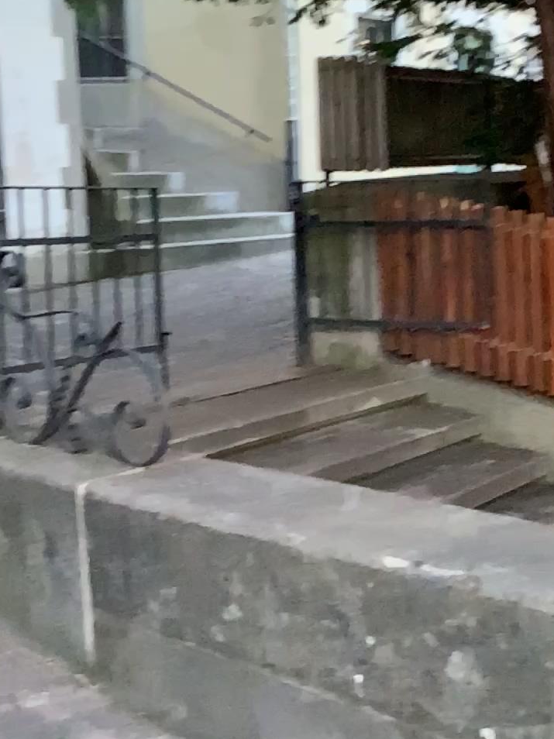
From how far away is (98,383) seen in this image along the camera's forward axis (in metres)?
3.59

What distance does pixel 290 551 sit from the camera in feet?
8.99

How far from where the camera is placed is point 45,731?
122 inches

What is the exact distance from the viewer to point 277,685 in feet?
9.30

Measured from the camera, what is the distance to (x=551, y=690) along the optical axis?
228cm

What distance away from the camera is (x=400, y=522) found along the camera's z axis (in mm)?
2762

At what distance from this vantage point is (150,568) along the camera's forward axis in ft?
10.3

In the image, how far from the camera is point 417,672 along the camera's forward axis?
252 cm
